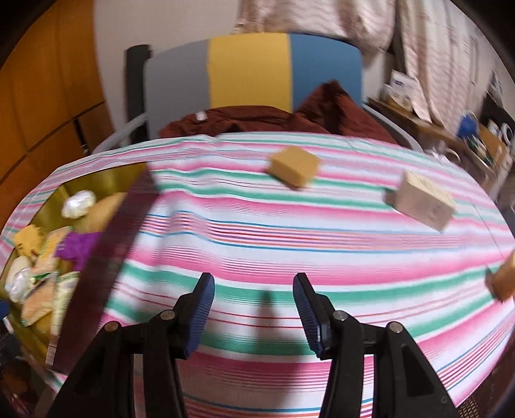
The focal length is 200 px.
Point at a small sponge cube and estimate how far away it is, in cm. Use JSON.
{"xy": [294, 167], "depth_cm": 25.0}
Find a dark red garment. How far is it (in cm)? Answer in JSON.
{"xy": [274, 119], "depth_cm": 78.2}
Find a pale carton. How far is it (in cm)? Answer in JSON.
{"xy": [422, 201], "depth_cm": 20.1}
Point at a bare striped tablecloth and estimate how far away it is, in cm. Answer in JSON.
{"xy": [290, 225], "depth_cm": 21.7}
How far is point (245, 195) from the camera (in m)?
0.26
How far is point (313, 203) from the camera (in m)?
0.24
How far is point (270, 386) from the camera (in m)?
0.11
